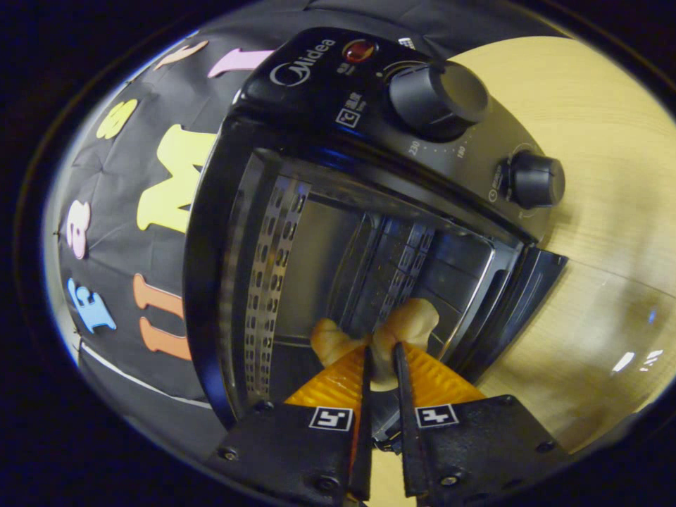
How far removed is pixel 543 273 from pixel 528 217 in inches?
2.03

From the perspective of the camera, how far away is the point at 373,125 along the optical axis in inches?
2.45

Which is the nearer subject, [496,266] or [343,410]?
[343,410]

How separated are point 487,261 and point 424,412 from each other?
11.9 cm

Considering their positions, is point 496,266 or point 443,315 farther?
point 443,315

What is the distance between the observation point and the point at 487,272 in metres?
0.129

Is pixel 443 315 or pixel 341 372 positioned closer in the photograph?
pixel 341 372

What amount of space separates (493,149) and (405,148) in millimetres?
50

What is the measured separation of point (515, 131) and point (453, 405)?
0.495 ft

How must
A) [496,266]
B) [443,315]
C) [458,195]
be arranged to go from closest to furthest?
[458,195] < [496,266] < [443,315]

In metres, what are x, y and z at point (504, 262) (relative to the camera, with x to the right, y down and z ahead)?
(0.113, 0.006, 0.124)

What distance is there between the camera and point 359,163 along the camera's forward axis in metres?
0.073

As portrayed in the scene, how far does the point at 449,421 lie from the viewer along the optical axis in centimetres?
4.7

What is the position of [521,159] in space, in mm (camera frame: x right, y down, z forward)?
(90, -57, 76)

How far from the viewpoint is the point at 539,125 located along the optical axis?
120 mm

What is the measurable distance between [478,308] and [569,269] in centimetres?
8.3

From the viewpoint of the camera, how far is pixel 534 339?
4.49 inches

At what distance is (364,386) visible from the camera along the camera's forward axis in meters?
0.086

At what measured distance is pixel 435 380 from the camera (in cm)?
8.1

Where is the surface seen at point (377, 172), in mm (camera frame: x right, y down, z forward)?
(14, -34, 77)

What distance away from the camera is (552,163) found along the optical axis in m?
0.063

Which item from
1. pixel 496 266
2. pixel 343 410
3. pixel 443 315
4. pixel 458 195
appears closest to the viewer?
pixel 343 410

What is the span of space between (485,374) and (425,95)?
0.228m
